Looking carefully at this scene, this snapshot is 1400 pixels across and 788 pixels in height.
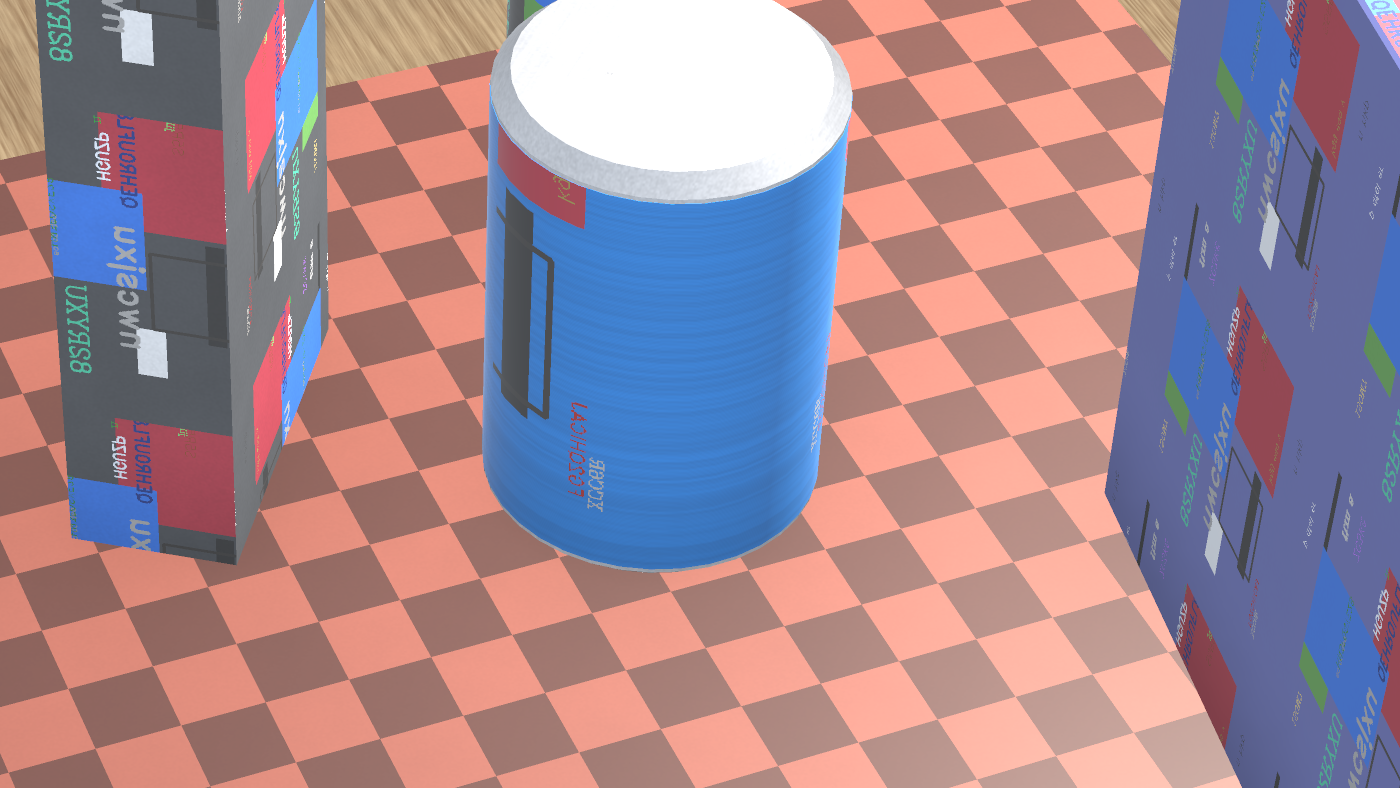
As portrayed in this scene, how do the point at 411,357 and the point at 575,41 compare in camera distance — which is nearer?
the point at 575,41

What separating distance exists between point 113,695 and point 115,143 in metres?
0.119

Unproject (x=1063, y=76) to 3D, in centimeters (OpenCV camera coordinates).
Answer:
(9.0, -7.9, 103.9)

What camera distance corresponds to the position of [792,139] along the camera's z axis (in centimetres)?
83.5

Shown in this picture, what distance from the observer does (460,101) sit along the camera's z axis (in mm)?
1019

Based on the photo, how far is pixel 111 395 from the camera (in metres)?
0.867

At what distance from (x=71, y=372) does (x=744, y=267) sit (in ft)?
0.467

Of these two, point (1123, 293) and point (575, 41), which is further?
point (1123, 293)

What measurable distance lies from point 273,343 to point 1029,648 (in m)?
0.174

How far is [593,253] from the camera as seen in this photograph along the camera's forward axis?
0.838 m

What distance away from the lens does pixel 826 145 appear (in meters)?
0.840

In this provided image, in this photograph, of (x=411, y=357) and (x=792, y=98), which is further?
(x=411, y=357)

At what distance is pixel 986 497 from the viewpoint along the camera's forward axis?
92.2cm

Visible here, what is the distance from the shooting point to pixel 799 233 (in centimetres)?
84.6

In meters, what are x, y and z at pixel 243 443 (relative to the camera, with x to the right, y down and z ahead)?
(-0.096, 0.010, 0.880)

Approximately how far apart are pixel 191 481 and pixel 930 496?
0.536 feet

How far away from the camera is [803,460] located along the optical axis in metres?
0.897
